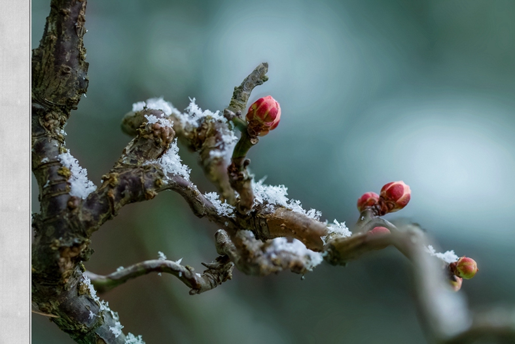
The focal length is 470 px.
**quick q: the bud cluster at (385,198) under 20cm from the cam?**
Yes

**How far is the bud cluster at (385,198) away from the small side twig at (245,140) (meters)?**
Looks like 0.033m.

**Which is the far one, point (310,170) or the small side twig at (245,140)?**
That's point (310,170).

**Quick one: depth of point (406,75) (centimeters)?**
Approximately 13.3cm.

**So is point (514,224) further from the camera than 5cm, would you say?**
Yes

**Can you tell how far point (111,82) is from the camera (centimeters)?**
Point (111,82) sits about 12.5cm away.

